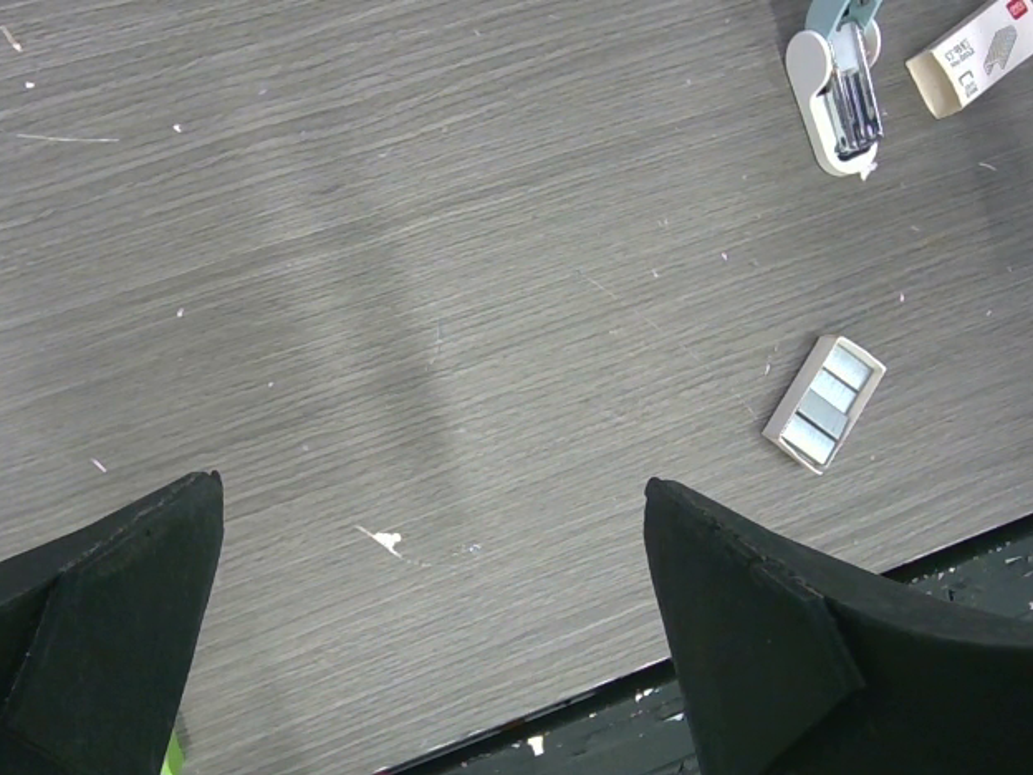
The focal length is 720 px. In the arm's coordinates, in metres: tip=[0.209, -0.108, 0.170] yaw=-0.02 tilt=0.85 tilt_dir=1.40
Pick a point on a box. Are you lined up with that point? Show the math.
Box: pixel (992, 42)
Where the gripper would land if it went straight down: (375, 430)
Offset right in the image ≈ 0.276 m
Offset up in the image ≈ 0.172 m
Image right, in the arm's axes = (cos(yaw), sin(yaw)) = (cos(-0.02), sin(-0.02)) = (1.000, -0.020)
Image up, in the arm's axes = (-sin(yaw), cos(yaw)) = (0.020, 1.000)
Move = offset right × image right + offset up × image up = 0.276 × (1.000, -0.020) + 0.172 × (0.020, 1.000) = (0.279, 0.166) m
Goal = tip + move = (0.209, -0.108) + (0.279, 0.166) = (0.488, 0.058) m
Distance to move = √(0.279² + 0.166²) = 0.325 m
Lined up (within 0.02 m)? 0.325 ≥ 0.02, so no
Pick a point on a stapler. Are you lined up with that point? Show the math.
Stapler: pixel (831, 53)
Where the gripper would land if it went straight down: (375, 430)
Offset right in the image ≈ 0.192 m
Offset up in the image ≈ 0.159 m
Image right, in the arm's axes = (cos(yaw), sin(yaw)) = (cos(-0.02), sin(-0.02)) = (1.000, -0.020)
Image up, in the arm's axes = (-sin(yaw), cos(yaw)) = (0.020, 1.000)
Move = offset right × image right + offset up × image up = 0.192 × (1.000, -0.020) + 0.159 × (0.020, 1.000) = (0.195, 0.155) m
Goal = tip + move = (0.209, -0.108) + (0.195, 0.155) = (0.404, 0.047) m
Distance to move = √(0.195² + 0.155²) = 0.249 m
Lined up (within 0.02 m)? 0.249 ≥ 0.02, so no
